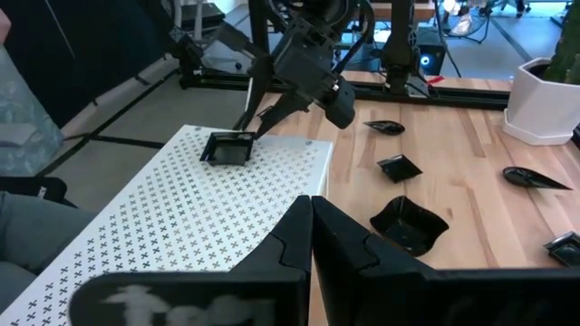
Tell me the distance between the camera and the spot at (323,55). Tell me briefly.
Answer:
Close to 31 cm.
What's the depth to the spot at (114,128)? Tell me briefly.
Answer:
Roughly 248 cm from the viewpoint.
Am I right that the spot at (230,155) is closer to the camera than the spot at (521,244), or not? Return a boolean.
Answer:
True
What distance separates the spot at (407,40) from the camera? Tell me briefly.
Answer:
I'd estimate 65 cm.
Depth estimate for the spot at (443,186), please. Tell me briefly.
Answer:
It's 54 cm away.
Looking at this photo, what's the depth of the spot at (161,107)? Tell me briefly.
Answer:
Depth: 273 cm.
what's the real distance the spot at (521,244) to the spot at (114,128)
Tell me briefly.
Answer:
Straight line: 277 cm.
